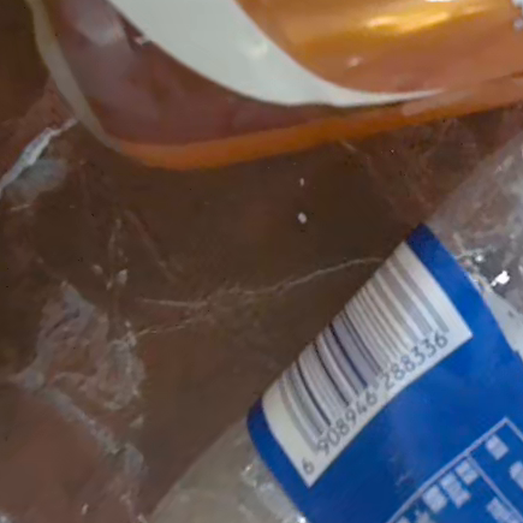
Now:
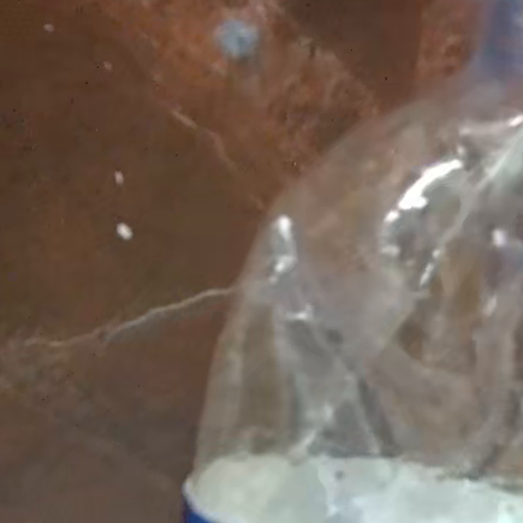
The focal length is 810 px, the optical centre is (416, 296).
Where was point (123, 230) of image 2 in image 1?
[301, 217]
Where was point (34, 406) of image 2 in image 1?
[229, 335]
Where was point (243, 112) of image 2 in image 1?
[387, 141]
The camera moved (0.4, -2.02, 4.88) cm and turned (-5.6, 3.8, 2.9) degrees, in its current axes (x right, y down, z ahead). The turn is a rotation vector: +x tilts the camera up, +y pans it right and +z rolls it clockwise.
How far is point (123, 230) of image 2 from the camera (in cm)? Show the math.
Match in image 1: (301, 217)
Lens distortion: small
Corrected for the turn = (301, 217) rotated by (5.6, -3.8, -2.9) degrees = (238, 142)
Disparity in x = 238 - 123 = 115 px
Pixels from centre = 238 - 416 = -178 px
Depth = (focal length · move right - pixels from centre · move ahead) / disparity = (810 · 0.4 - (-178) · 4.88) / 115 = (324 - (-868.64)) / 115 = 1192.64 / 115 = 10.4 cm
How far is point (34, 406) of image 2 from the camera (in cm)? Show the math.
Match in image 1: (229, 335)
Lens distortion: small, but non-square pixels can throw off triangulation
Depth ≈ 11.0 cm
